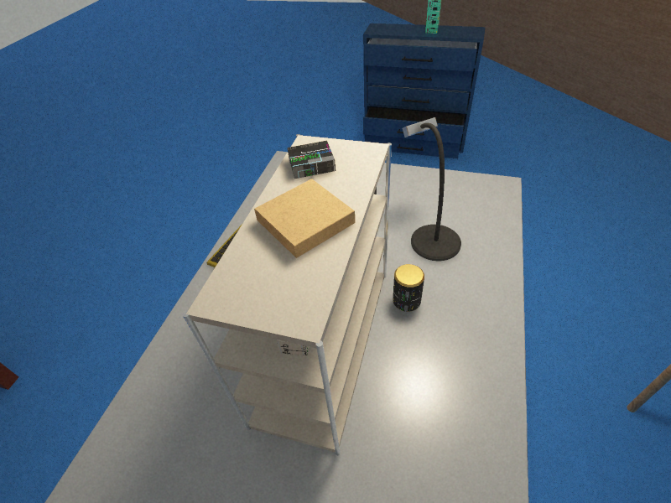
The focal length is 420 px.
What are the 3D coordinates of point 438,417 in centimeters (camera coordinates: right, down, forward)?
(22.0, 35.5, 90.1)

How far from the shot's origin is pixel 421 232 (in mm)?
1264

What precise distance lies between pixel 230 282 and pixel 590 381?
1507 millimetres

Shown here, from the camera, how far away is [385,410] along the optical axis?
0.918 m

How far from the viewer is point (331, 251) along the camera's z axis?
2.198 feet

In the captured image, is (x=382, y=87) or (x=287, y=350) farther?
(x=382, y=87)

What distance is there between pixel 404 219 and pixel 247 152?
68.53 inches

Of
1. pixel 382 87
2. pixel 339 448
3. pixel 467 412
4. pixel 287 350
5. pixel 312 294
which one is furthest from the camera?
pixel 382 87

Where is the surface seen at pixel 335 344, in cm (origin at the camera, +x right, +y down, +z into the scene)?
(-0.1, 15.8, 70.8)

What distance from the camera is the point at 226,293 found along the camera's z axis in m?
0.623

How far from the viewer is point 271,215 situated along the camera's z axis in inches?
27.36

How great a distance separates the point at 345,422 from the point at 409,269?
0.389m

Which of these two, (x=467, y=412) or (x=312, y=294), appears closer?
(x=312, y=294)

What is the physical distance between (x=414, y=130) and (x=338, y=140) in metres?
0.289

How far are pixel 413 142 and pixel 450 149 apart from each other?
9.01 inches

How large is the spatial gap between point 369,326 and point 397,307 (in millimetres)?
97

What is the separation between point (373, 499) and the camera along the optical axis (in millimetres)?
802

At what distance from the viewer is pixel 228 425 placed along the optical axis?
3.006 ft

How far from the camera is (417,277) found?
1.028 metres

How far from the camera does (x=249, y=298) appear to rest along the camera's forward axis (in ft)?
2.013

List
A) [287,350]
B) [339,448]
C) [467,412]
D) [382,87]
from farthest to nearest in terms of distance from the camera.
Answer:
[382,87] > [467,412] > [339,448] > [287,350]

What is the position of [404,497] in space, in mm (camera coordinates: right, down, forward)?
(132, 469, 800)
